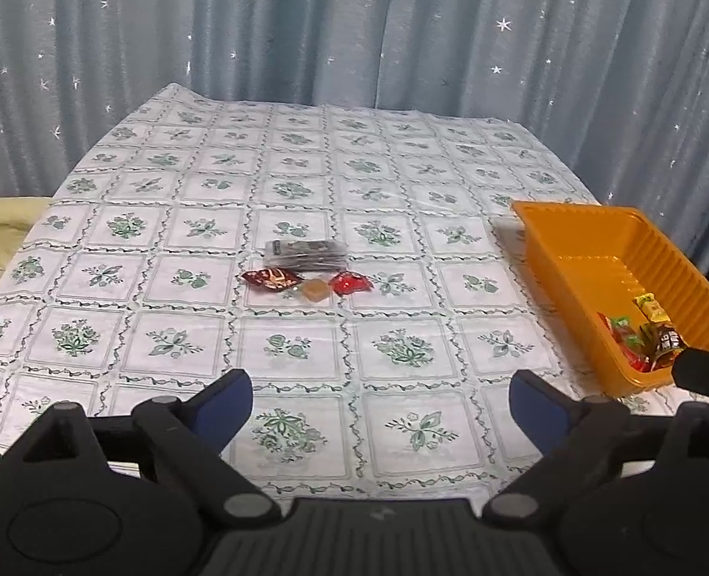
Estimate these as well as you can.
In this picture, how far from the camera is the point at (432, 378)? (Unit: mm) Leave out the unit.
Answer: 380
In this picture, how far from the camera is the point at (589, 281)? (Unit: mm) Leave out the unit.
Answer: 502
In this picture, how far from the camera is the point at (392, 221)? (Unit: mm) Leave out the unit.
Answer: 554
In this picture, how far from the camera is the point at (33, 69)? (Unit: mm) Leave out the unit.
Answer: 720
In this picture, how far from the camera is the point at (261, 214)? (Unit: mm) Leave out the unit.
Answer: 534
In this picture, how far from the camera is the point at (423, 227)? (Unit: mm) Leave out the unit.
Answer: 551
